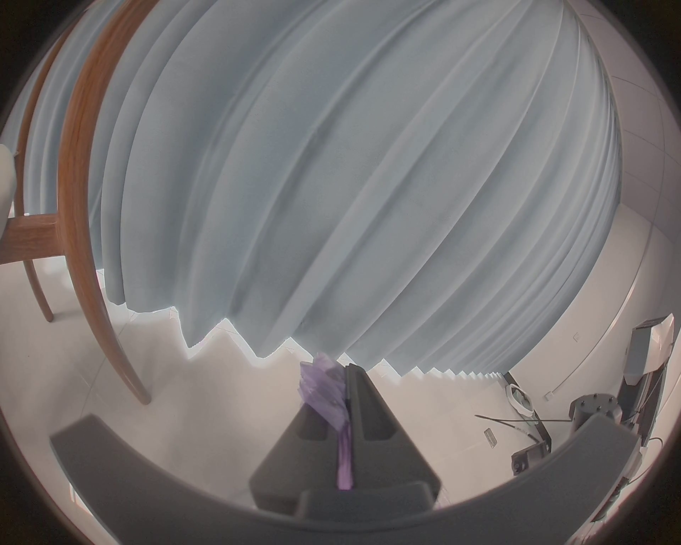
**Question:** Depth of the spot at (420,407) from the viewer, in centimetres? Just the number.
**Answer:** 62.4

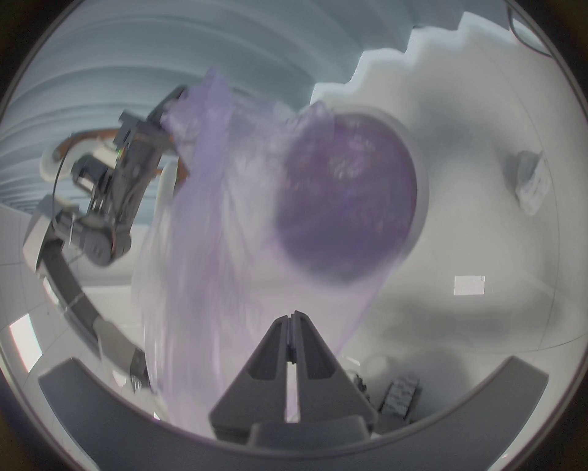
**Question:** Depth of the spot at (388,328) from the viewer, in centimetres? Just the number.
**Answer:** 31.3

